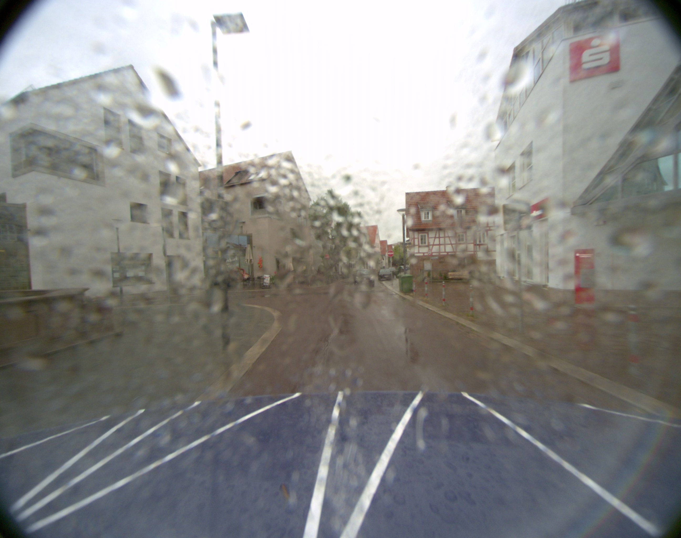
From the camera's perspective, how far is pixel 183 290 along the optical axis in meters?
20.3

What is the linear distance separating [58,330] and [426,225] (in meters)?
26.6

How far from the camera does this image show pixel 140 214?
1756cm

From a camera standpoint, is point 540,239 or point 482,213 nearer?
point 540,239

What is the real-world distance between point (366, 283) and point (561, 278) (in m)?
13.0

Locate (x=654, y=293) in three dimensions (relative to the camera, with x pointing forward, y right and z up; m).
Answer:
(7.26, 9.49, -0.67)

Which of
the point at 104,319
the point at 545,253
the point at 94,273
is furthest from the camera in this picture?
the point at 94,273

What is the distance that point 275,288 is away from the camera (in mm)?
19262

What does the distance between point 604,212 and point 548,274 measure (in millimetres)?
3045

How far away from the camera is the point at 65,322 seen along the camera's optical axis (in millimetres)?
5153

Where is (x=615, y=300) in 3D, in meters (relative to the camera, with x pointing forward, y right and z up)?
(7.57, 8.67, -0.90)

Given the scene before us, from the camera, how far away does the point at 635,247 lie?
735cm

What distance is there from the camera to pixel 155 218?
60.2ft

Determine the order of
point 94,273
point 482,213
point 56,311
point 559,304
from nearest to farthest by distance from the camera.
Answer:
point 56,311
point 559,304
point 94,273
point 482,213

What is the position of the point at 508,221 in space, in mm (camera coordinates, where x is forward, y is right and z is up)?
(5078, 3539, 1056)

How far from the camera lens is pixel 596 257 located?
25.1ft

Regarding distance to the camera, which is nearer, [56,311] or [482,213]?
[56,311]

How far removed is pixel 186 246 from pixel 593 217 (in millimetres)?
25037

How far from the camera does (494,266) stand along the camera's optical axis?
23821mm

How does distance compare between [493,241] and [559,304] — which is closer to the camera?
[559,304]

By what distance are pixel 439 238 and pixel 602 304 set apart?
18.9 metres

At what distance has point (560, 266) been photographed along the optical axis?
825 centimetres

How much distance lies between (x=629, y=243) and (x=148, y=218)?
1016 inches
